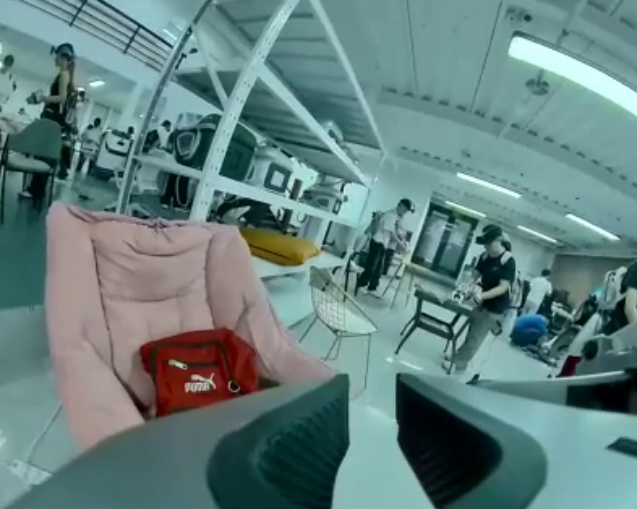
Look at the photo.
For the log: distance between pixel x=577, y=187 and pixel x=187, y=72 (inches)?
178.8 inches.
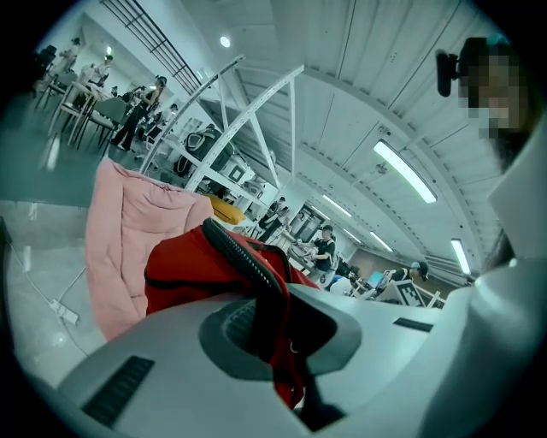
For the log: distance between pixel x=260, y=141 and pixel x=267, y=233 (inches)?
100.2 inches.
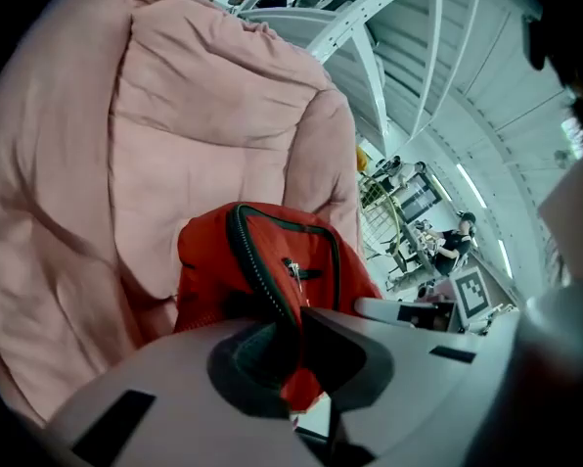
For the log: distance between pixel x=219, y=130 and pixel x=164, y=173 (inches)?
4.3 inches.
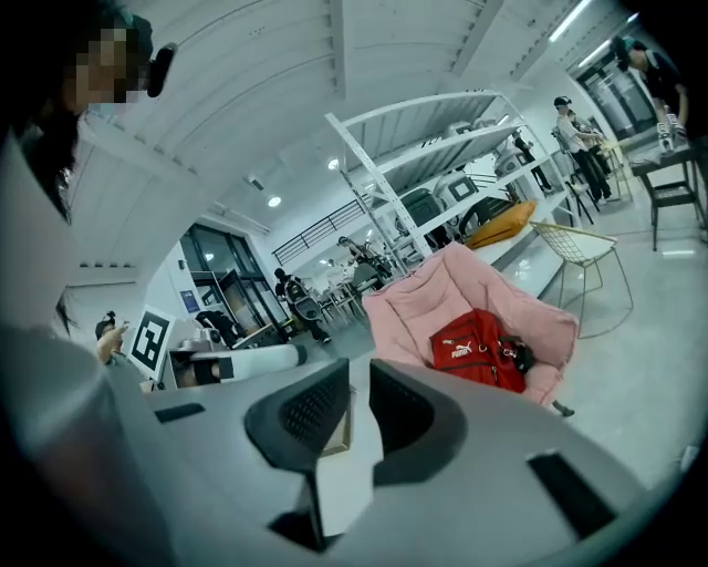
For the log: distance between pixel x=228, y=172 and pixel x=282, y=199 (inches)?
181.9 inches.
